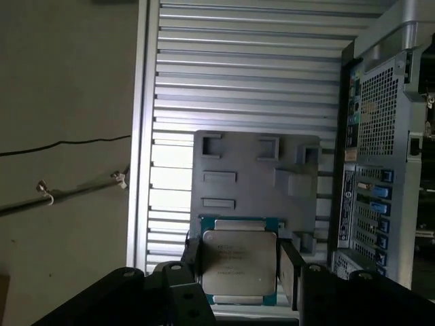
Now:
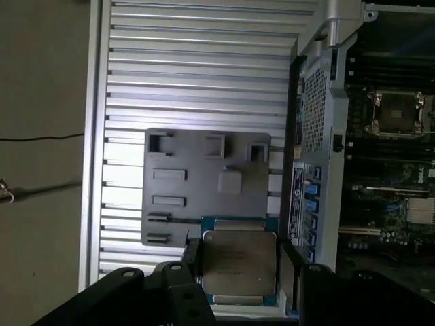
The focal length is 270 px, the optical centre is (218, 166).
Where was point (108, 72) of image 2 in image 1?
[156, 73]
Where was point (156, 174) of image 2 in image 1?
[206, 176]
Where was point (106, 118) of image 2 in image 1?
[153, 120]
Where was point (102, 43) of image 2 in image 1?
[149, 45]
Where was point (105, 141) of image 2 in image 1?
[152, 143]
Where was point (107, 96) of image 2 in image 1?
[154, 97]
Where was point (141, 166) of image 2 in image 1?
[189, 168]
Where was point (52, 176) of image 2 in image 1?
[68, 177]
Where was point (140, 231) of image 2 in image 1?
[187, 233]
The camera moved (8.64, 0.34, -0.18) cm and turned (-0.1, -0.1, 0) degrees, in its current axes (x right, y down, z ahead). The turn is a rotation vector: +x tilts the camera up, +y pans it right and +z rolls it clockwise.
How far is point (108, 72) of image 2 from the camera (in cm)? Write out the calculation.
Match in image 1: (156, 73)
Lens distortion: small
Without the rotation = (156, 73) rotated by (0.1, 0.1, 0) degrees = (156, 73)
Parallax in x = 156 − 108 = 48 px
Pixels from centre = 156 − 218 = -62 px
Depth = (focal length × move right − pixels from centre × move ahead) / parallax = (270 × 8.64 − (-62) × (-0.18)) / 48 = (2332.8 − 11.16) / 48 = 2321.64 / 48 = 48.4 cm
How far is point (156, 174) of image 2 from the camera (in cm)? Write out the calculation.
Match in image 1: (206, 176)
Lens distortion: small
Without the rotation = (206, 176) rotated by (0.1, 0.1, 0) degrees = (206, 176)
Parallax in x = 206 − 156 = 50 px
Pixels from centre = 206 − 218 = -12 px
Depth = (focal length × move right − pixels from centre × move ahead) / parallax = (270 × 8.64 − (-12) × (-0.18)) / 50 = (2332.8 − 2.16) / 50 = 2330.64 / 50 = 46.6 cm
